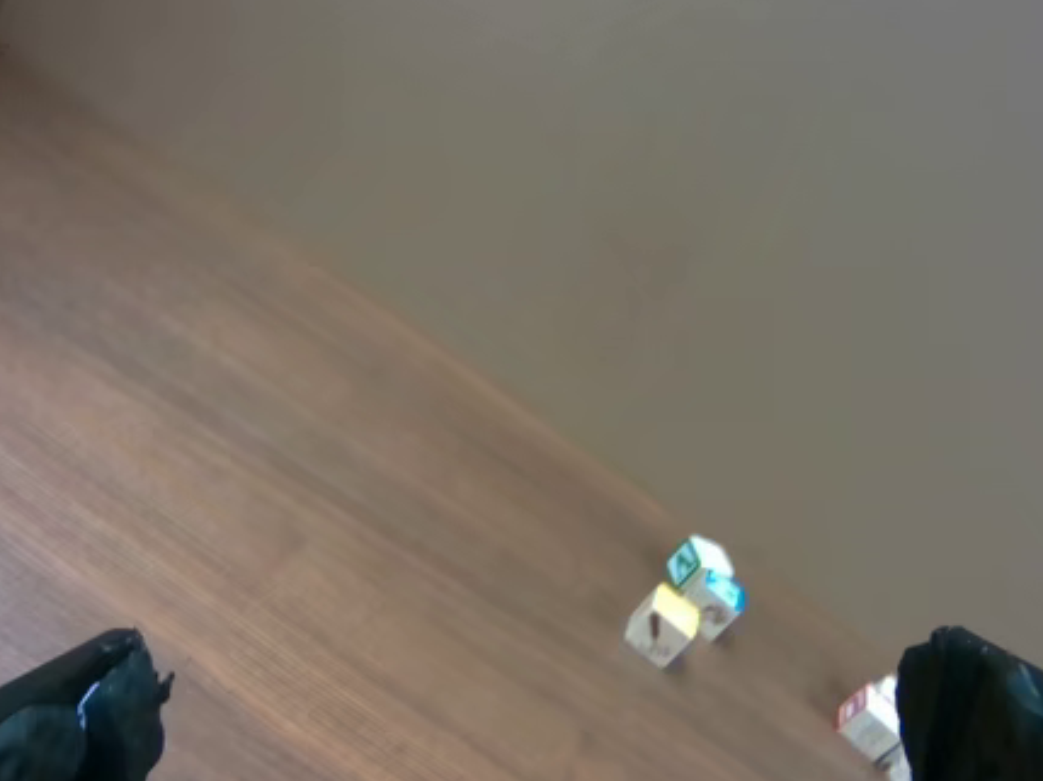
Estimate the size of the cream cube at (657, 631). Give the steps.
Actual size ≈ 4.1 cm
Endpoints: (641, 651), (685, 600)
Apparent size = sqrt((685 - 641)^2 + (651 - 600)^2) = 67 px
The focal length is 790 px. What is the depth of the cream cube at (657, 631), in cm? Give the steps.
Distance = focal length * actual size / apparent size = 790 * 4.1 / 67 = 48.3 cm
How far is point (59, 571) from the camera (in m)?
0.29
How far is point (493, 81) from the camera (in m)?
0.57
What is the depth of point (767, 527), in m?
0.65
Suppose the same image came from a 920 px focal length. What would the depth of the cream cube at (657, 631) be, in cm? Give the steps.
Distance = focal length * actual size / apparent size = 920 * 4.1 / 67 = 56.3 cm
